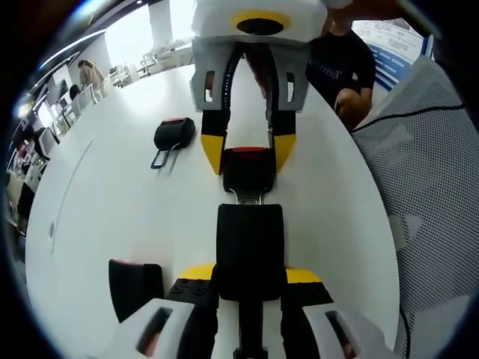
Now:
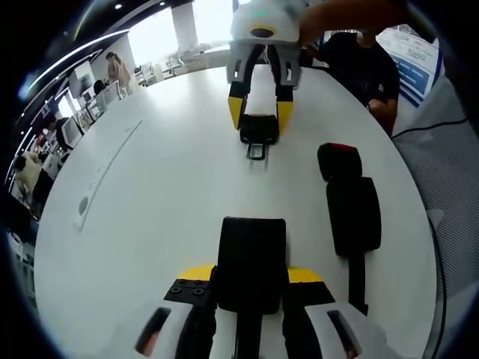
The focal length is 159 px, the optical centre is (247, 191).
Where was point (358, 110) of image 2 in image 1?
[312, 101]
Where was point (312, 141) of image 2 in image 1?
hidden
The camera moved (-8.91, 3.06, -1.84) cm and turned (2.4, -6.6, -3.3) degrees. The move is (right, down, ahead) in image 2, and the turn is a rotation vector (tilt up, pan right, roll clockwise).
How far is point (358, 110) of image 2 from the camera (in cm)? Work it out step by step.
Match in image 1: (312, 101)
Lens distortion: too large to triangulate
Depth ≈ 26.0 cm
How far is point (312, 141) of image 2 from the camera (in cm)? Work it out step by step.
Match in image 1: hidden, so can't triangulate
Depth ≈ 20.0 cm
